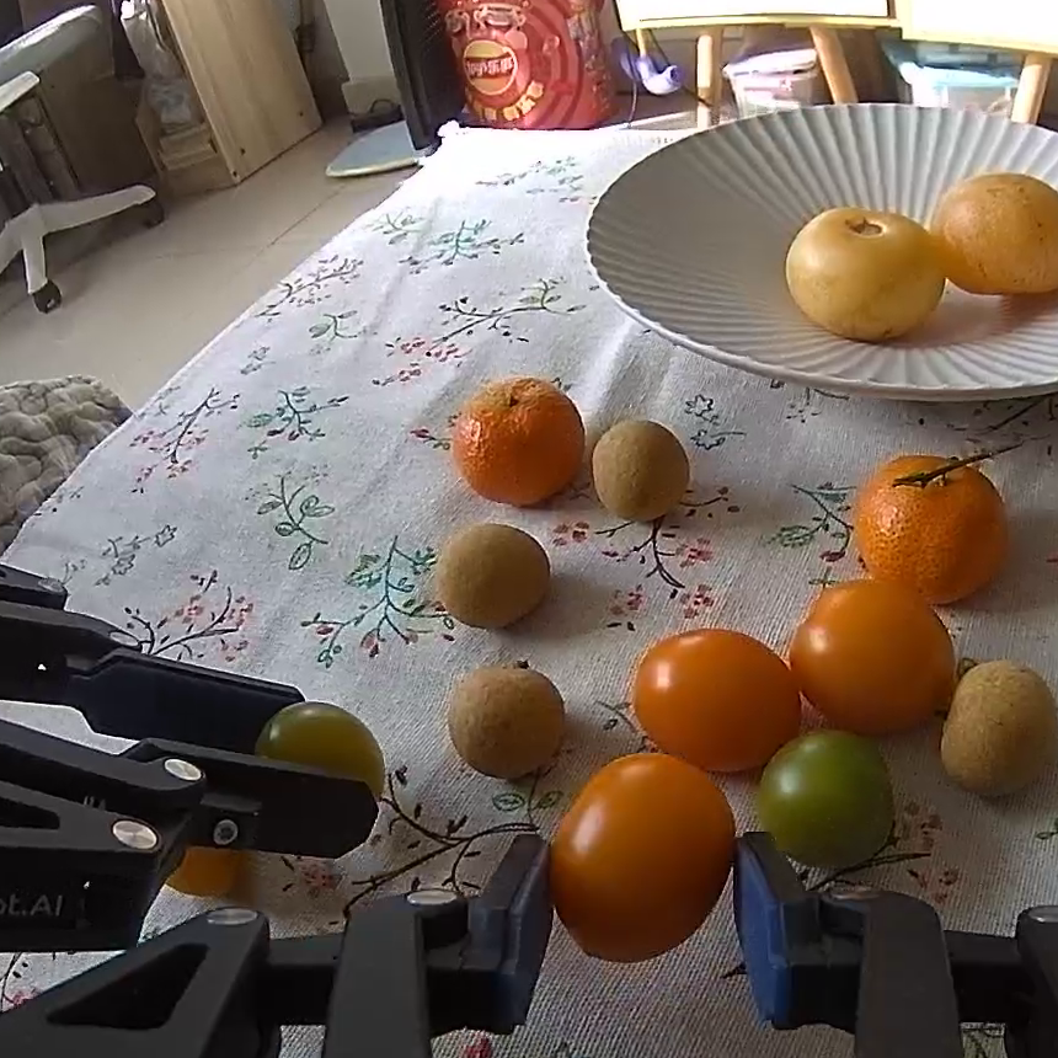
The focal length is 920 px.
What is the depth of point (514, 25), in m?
1.13
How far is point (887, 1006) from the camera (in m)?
0.07
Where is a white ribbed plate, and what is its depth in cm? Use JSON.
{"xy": [693, 233], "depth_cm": 30.1}
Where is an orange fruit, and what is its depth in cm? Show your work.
Pixel: (514, 438)
Edge pixels: (452, 441), (583, 441)
Size in pixels = 583 - 452 = 131 px
Physical size ~ 3.7 cm
Depth = focal length * physical size / size in pixels = 920 * 3.7 / 131 = 26.0 cm
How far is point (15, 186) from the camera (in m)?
1.39
